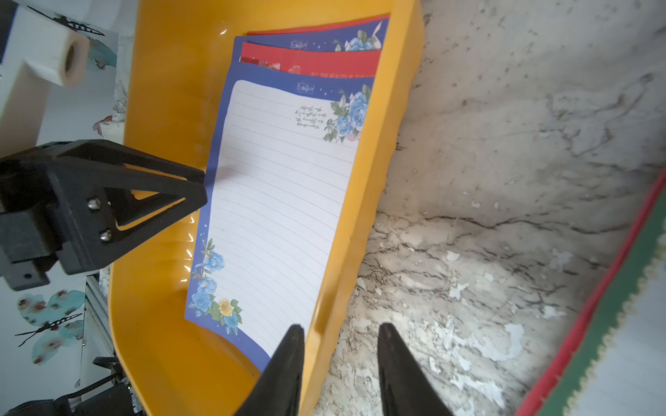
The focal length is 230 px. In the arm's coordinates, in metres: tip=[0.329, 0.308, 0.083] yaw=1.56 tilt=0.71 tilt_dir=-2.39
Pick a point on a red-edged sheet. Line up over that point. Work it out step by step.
Red-edged sheet: at (546, 383)
Spot straight below the gripper: (392, 288)
Offset right in the image ≈ 0.079 m
Offset up in the image ≈ -0.029 m
Image right, in the arm's axes = (cos(yaw), sin(yaw)) = (cos(1.56), sin(1.56)) = (0.011, 1.000)
Image up, in the arm's axes = (-sin(yaw), cos(yaw)) = (-1.000, 0.011)
Move = offset right × image right + offset up × image up = 0.079 × (0.011, 1.000) + (-0.029) × (-1.000, 0.011) = (0.030, 0.079) m
Goal = tip + move = (0.329, 0.308) + (0.030, 0.079) = (0.359, 0.387) m
Distance to move = √(0.030² + 0.079²) = 0.085 m
Lined up to begin with (within 0.02 m)? 0.085 ≥ 0.02, so no
